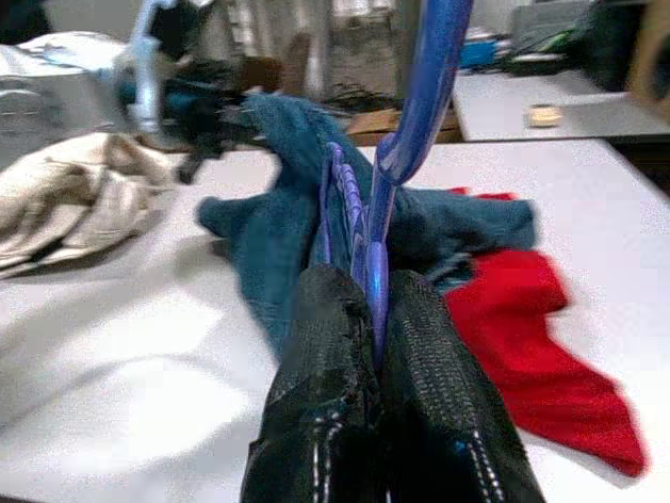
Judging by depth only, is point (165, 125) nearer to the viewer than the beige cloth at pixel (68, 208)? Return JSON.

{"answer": true}

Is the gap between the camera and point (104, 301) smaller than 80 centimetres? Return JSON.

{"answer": true}

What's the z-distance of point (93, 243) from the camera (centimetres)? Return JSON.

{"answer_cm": 53}

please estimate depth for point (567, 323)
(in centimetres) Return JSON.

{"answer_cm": 36}

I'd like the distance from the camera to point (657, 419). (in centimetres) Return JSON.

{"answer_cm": 28}

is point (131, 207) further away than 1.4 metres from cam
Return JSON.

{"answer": false}

